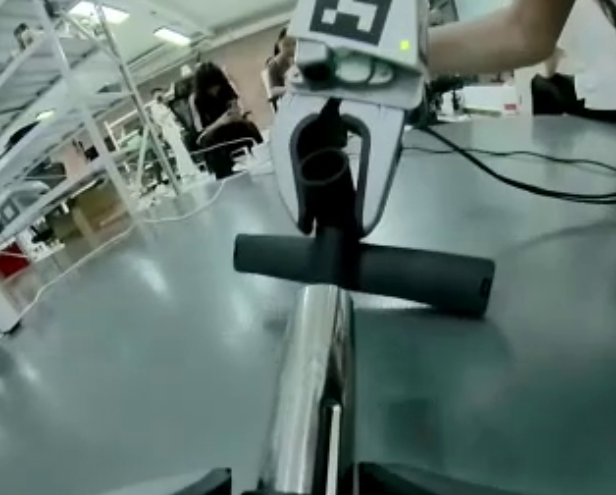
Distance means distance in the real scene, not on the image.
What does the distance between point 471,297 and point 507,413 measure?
10.4 cm

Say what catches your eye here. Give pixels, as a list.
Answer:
- black nozzle (367, 272)
- chrome vacuum wand (308, 401)

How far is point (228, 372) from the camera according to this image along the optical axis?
0.263 m

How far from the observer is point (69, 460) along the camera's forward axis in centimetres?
19.0

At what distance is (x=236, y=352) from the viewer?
0.287 metres

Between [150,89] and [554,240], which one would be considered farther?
[150,89]

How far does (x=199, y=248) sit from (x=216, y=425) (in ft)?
1.557

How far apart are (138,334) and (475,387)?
0.417 meters

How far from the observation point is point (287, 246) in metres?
0.289

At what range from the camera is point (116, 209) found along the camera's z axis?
1.765m

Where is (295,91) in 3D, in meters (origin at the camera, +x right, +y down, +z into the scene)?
(-0.009, -0.129, 0.242)

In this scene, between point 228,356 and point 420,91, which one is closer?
point 420,91

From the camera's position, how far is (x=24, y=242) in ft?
7.264

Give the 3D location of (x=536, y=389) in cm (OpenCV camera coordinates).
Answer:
(16.4, 8.9, 16.3)

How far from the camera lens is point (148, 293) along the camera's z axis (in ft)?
1.624

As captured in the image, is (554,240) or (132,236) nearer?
(554,240)

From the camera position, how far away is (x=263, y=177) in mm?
1077

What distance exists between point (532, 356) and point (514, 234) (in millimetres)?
206
